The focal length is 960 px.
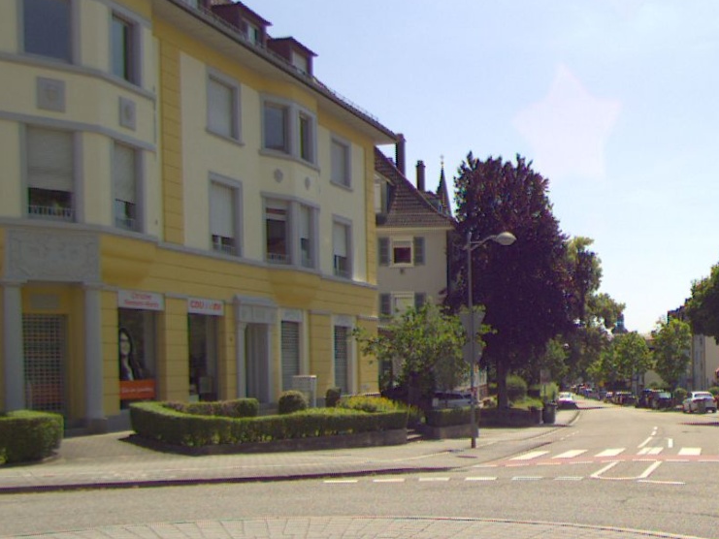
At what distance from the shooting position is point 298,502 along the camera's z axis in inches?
469

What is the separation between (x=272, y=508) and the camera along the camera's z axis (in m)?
11.5

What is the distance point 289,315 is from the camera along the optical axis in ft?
114

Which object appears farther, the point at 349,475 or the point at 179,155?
the point at 179,155

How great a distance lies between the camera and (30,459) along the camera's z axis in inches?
708

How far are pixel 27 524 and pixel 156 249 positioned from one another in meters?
17.4

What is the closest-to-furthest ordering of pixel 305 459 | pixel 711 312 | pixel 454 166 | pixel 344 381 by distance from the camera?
1. pixel 305 459
2. pixel 344 381
3. pixel 711 312
4. pixel 454 166

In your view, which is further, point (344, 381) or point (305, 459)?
point (344, 381)

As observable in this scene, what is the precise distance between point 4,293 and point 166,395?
3.98 meters

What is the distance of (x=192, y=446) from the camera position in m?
20.1

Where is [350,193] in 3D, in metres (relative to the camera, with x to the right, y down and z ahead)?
(-0.20, -2.86, 39.46)

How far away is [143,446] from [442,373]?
88.1 feet

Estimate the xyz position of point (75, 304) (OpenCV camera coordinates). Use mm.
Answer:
(-6465, 883, 24602)

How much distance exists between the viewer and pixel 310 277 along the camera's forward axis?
3454cm

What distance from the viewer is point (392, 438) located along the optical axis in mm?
26496

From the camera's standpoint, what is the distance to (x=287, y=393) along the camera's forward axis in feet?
93.1

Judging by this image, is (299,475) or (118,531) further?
(299,475)

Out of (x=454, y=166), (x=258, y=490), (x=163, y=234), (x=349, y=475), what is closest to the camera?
(x=258, y=490)

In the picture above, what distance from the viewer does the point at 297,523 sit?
391 inches

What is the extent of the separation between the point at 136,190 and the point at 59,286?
3001 mm

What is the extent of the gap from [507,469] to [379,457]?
407 centimetres

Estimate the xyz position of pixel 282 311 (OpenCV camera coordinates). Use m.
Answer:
(-2.45, 1.42, 33.93)

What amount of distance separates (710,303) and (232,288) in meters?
24.5
